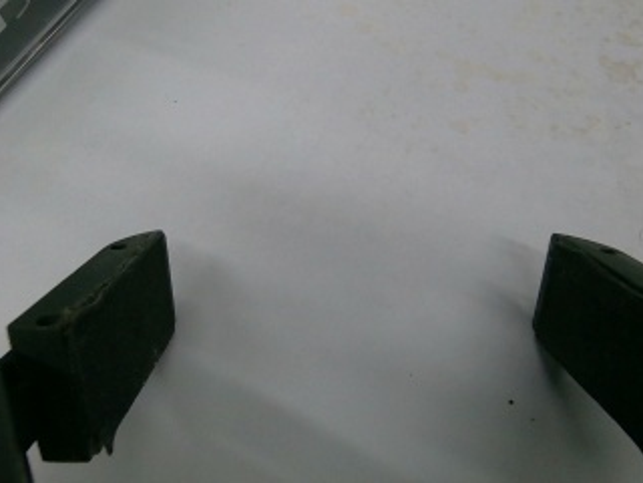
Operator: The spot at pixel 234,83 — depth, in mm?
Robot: The distance between the lens and the spot at pixel 234,83 is 140 mm.
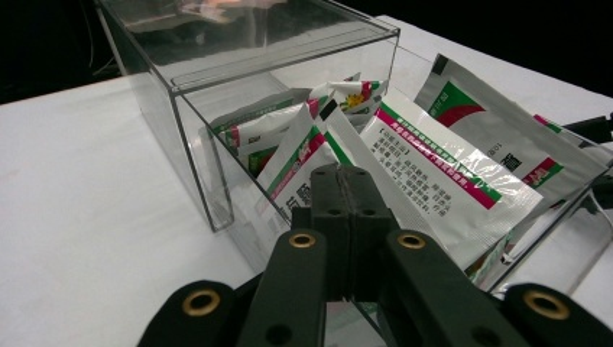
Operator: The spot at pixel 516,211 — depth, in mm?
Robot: The distance between the lens and the spot at pixel 516,211 is 117 mm.
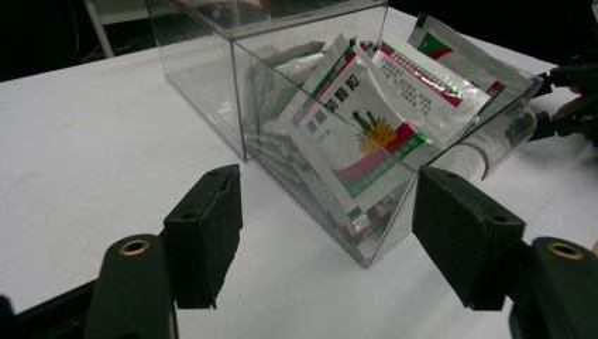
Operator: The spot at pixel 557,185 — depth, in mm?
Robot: The distance between the lens and the spot at pixel 557,185 is 337 mm.
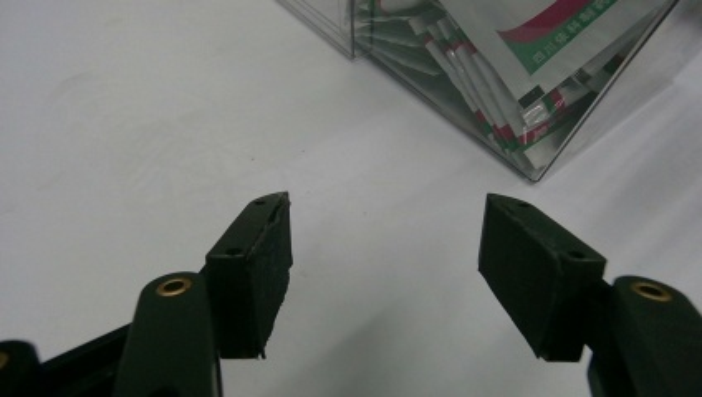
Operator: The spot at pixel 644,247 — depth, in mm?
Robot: The distance between the lens and the spot at pixel 644,247 is 213 mm.
